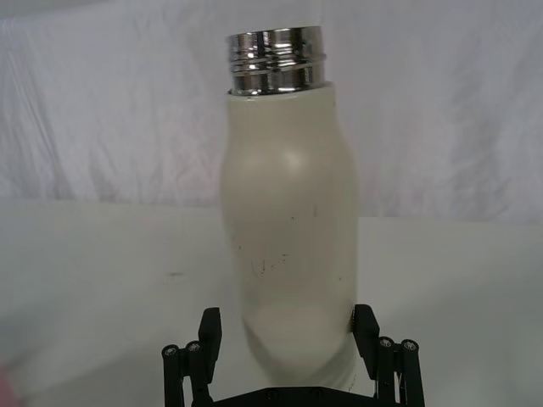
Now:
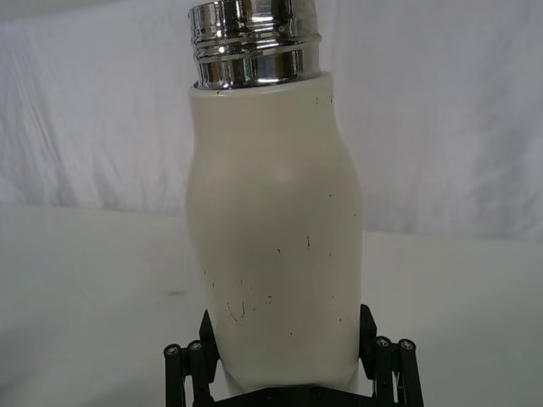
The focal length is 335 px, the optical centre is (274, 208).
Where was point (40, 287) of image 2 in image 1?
[45, 272]
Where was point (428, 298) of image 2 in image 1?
[406, 273]
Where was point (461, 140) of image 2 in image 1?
[437, 130]
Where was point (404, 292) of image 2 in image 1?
[385, 268]
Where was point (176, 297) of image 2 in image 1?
[175, 277]
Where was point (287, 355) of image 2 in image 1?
[277, 294]
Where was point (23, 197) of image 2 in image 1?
[19, 192]
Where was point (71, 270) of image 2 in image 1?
[74, 256]
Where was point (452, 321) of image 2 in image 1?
[427, 291]
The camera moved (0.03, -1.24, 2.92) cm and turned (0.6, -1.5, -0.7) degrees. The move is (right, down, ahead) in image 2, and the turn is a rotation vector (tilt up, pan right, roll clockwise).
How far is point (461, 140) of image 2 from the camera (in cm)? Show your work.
Same point in image 1: (437, 130)
Lens distortion: small
With the camera's turn undone = (437, 130) rotated by (-0.6, 1.5, 0.7) degrees = (449, 135)
Shift in x = 449 - 461 = -12 px
Pixels from centre = 449 - 274 = 175 px
Depth = (focal length * move right - pixels from centre * move ahead) / shift = (335 * 0.03 - 175 * 2.92) / (-12) = (10.05 - 511) / (-12) = -500.95 / (-12) = 41.7 cm
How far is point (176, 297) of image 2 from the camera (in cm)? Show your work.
Same point in image 1: (175, 277)
Lens distortion: small
With the camera's turn undone = (175, 277) rotated by (-0.6, 1.5, 0.7) degrees = (183, 279)
Shift in y = 279 - 297 = -18 px
Pixels from centre = 279 - 208 = 71 px
Depth = (focal length * move down - pixels from centre * move ahead) / shift = (335 * (-1.24) - 71 * 2.92) / (-18) = (-415.4 - 207.32) / (-18) = -622.72 / (-18) = 34.6 cm
